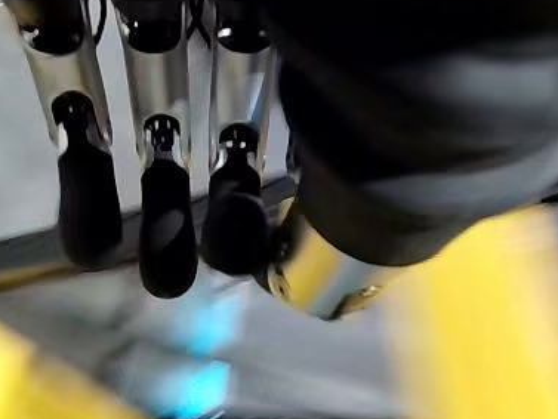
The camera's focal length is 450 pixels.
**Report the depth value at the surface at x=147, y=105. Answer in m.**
0.132 metres

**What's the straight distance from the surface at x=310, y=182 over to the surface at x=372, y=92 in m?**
0.021 metres

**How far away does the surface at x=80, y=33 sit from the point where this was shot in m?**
0.107 metres

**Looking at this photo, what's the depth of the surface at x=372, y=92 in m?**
0.065 metres

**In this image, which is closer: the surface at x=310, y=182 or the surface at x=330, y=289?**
The surface at x=310, y=182

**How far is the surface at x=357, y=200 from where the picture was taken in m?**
0.076 metres

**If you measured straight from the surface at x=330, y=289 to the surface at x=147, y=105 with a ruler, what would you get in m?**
0.076 metres

